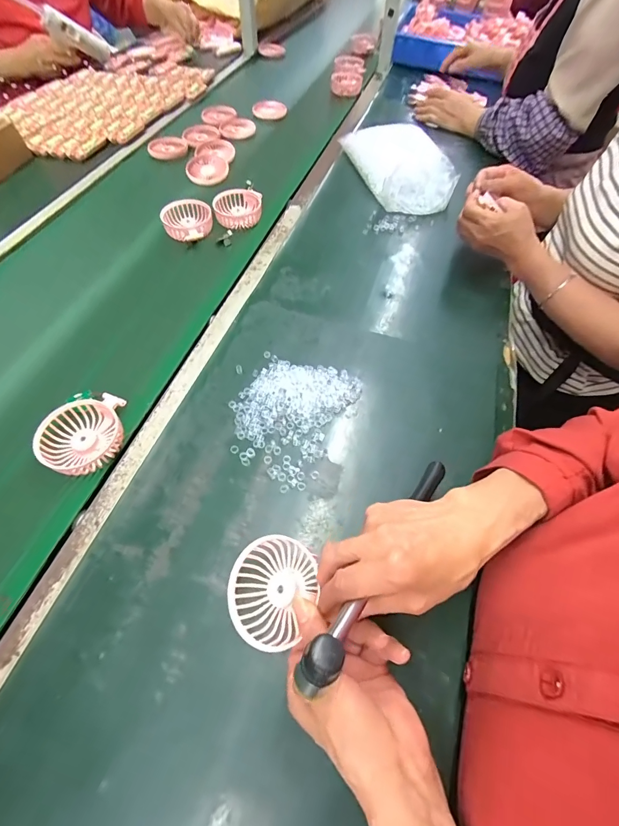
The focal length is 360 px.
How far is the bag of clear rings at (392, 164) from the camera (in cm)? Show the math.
Edge pixels: (377, 126), (435, 214)
Physical span: about 22.5 cm
Apparent span = sqrt((435 - 377)^2 + (214 - 126)^2) = 105 px
Distance from the camera = focal length * physical span / apparent span = 360 * 22.5 / 105 = 77.1 cm
